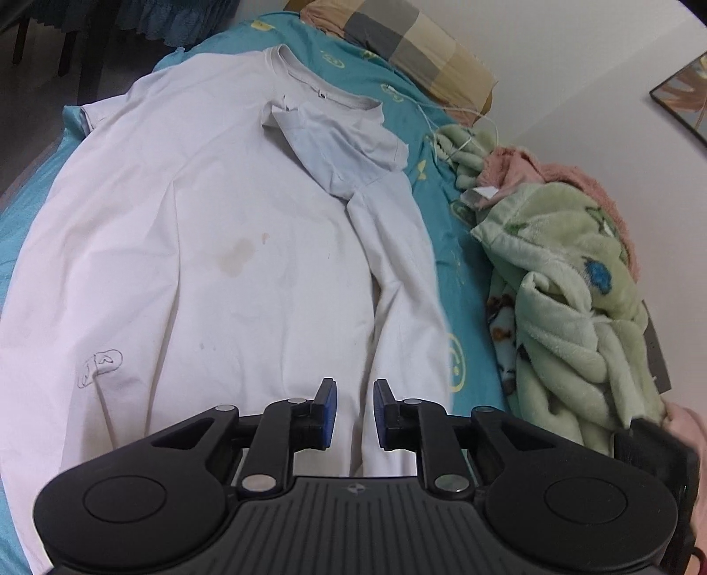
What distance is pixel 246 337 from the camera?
212 mm

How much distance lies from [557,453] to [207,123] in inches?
13.97

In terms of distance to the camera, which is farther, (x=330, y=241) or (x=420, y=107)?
(x=420, y=107)

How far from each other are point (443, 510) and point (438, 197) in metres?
0.57

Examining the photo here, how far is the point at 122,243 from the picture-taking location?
0.589 ft

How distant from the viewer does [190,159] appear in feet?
0.78

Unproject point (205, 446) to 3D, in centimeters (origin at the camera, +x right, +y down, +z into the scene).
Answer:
(-3.7, 3.4, 7.0)

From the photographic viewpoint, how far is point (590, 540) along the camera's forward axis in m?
0.04

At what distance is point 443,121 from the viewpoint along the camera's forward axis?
82.2cm

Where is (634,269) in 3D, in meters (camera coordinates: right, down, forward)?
(0.587, -0.083, 0.507)

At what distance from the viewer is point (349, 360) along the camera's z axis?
10.07 inches

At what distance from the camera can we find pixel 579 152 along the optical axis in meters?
0.93

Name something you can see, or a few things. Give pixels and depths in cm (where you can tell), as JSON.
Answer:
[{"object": "checked pillow", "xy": [411, 44], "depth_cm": 75.2}, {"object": "white long-sleeved shirt", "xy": [198, 248], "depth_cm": 21.0}, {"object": "brownish stain", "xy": [236, 258]}]

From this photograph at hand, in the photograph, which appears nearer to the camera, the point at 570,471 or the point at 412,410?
the point at 570,471

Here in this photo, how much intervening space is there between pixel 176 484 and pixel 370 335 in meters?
0.23

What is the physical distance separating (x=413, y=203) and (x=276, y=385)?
291 mm

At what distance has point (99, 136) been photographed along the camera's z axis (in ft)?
0.61

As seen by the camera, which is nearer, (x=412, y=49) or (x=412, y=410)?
(x=412, y=410)
